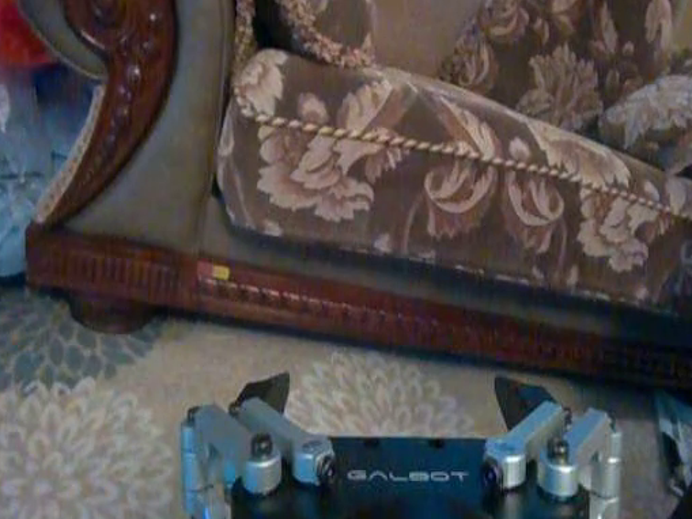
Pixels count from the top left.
Q1. Out of the spot at pixel column 672, row 150 and the spot at pixel column 351, row 147, which is closer in?
A1. The spot at pixel column 351, row 147

Q2. Camera-to-spot at pixel column 481, row 381 range?
A2. ~1.090 m

Q3. How far is the spot at pixel column 104, row 269 from me, looking through this camera?
A3. ~0.802 m

Q4. Which has the lower depth value, the spot at pixel column 510, row 68 or the spot at pixel column 297, row 234?
A4. The spot at pixel column 297, row 234

Q5. Tell me how far into the scene the spot at pixel column 335, row 325 sits, measured from the camera.
A5. ~0.916 m

Q6. Let me check the distance from the spot at pixel column 672, row 150 to the spot at pixel column 335, row 325.
A6. ~0.990 m

